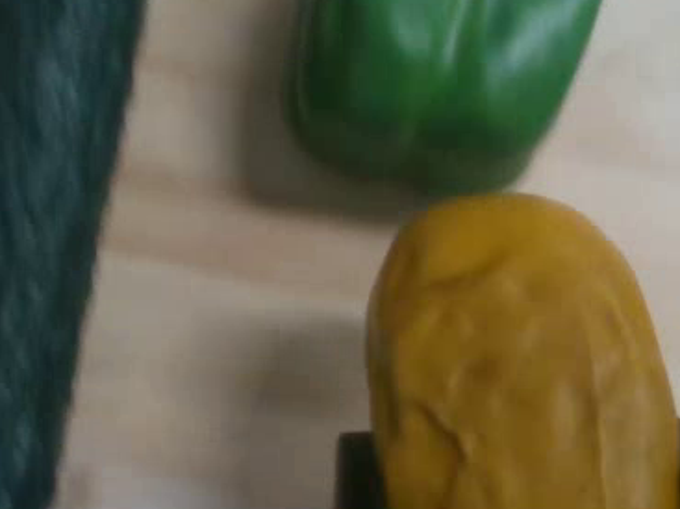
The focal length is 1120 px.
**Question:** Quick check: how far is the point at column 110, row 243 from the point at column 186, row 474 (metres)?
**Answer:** around 0.06 metres

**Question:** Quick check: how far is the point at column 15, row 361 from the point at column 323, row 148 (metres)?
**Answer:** around 0.09 metres

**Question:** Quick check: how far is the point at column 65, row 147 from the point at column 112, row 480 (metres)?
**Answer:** around 0.08 metres

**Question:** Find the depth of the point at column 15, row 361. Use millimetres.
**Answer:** around 238 millimetres

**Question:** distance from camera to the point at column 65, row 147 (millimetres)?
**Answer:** around 251 millimetres

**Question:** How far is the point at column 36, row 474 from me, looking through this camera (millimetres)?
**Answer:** around 238 millimetres

